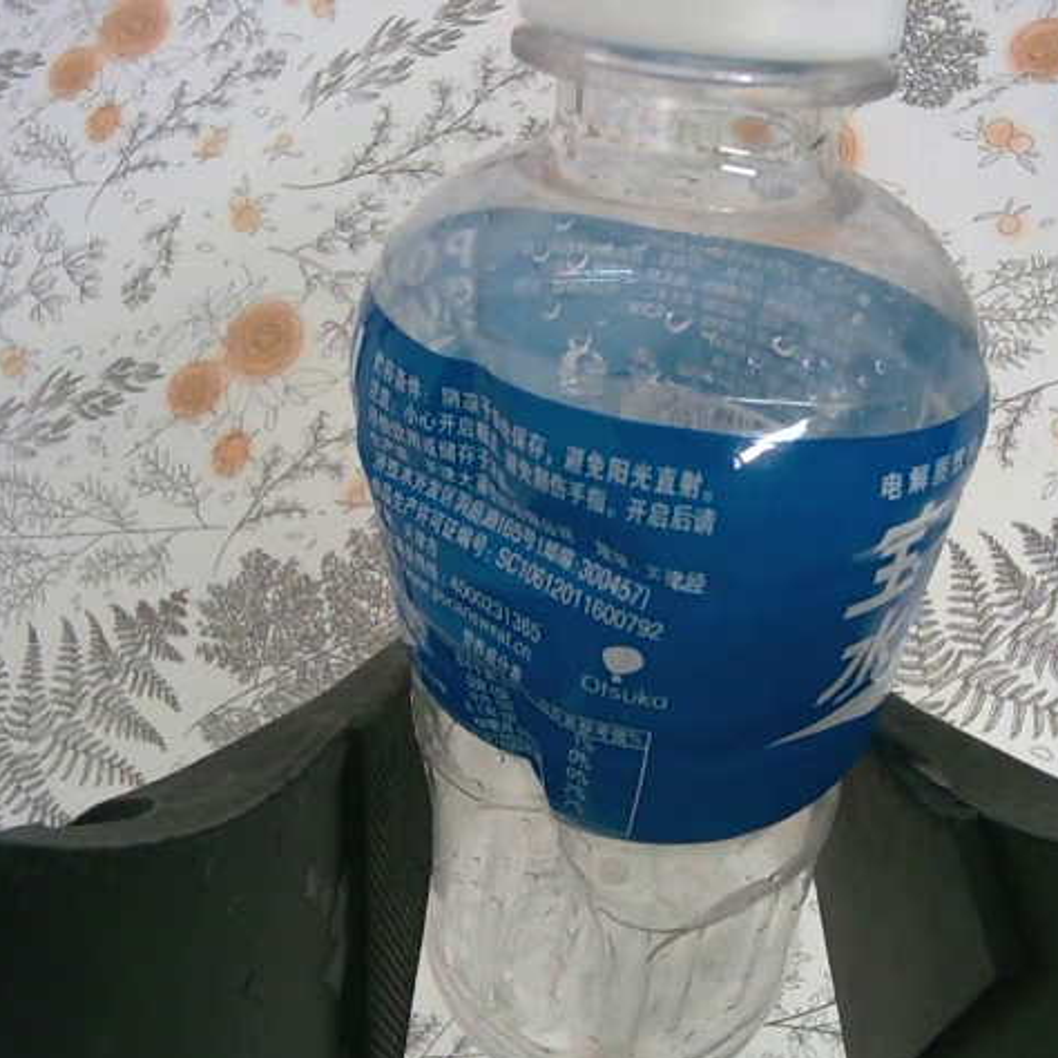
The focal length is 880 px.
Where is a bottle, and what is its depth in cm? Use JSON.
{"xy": [672, 378], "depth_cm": 7.2}
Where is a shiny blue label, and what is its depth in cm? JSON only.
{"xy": [657, 608], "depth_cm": 7.6}
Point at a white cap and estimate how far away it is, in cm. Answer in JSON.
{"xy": [726, 34], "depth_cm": 7.6}
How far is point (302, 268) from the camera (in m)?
0.413
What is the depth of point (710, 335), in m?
0.074
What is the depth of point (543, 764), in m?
0.092
